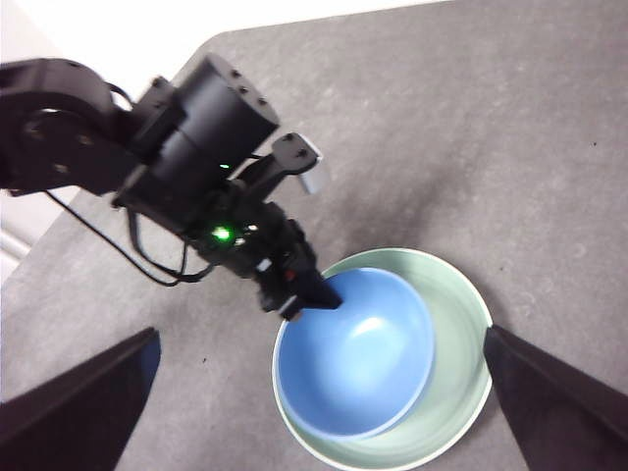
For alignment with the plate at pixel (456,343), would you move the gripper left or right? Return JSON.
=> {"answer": "right"}
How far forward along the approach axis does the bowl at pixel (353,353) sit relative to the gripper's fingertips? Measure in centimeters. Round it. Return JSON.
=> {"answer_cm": 23}
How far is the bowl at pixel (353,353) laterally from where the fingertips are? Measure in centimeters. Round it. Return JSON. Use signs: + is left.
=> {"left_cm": -3}
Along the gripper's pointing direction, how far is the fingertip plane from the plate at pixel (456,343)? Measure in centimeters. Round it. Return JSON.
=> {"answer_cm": 22}
